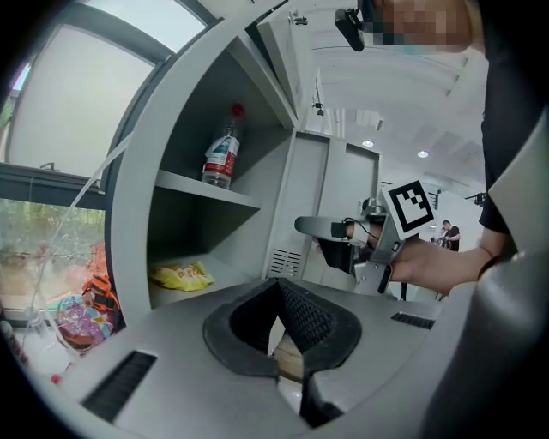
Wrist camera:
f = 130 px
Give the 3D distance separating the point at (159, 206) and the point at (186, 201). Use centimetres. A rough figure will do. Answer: Estimated: 11 cm.
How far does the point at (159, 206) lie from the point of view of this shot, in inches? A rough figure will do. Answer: Close to 15 in.
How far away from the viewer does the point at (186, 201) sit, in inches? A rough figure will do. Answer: That's 19 in.
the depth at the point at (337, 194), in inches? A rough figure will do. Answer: The camera is 11 in from the point at (337, 194).
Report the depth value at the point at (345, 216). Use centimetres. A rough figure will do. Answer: That's 31 cm.
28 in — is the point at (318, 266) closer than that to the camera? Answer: yes
